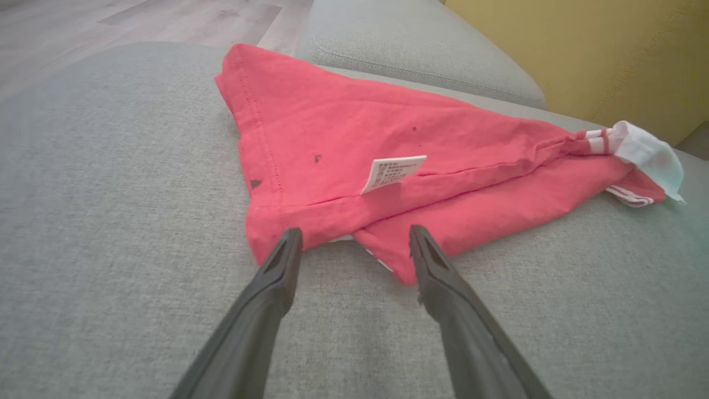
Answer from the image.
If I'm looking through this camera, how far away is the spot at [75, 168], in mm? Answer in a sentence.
From the lens, the spot at [75, 168] is about 156 millimetres away.
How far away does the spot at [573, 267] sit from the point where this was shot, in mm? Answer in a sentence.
The camera is separated from the spot at [573, 267] by 171 millimetres.
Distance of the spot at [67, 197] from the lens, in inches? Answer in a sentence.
The camera is separated from the spot at [67, 197] by 6 inches.
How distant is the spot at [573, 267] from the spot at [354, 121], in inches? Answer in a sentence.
Measured in 3D, the distance from the spot at [354, 121] to the spot at [573, 267] is 7 inches.
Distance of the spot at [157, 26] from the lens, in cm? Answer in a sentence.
The z-distance from the camera to the spot at [157, 26] is 125 centimetres.
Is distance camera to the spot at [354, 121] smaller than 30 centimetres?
Yes
